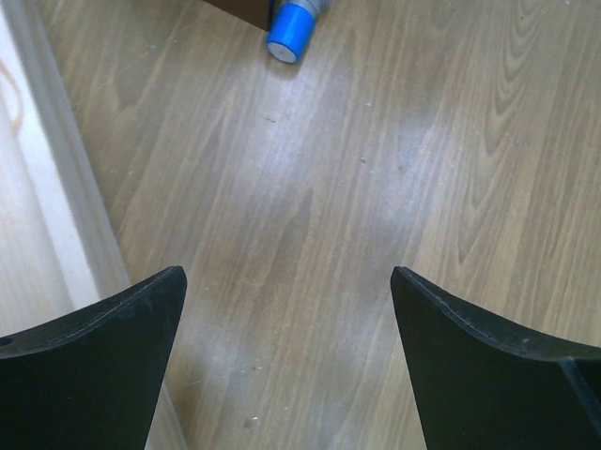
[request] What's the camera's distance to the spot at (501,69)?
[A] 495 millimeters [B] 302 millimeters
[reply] B
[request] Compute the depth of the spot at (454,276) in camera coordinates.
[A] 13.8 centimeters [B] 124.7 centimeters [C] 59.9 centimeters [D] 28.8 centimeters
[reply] D
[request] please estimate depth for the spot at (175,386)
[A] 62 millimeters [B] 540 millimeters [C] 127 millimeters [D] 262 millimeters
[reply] D
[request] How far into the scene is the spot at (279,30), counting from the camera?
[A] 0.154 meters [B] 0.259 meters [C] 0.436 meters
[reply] B
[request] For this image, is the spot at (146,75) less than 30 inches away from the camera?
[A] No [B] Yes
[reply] B
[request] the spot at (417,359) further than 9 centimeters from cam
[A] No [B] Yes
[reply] B
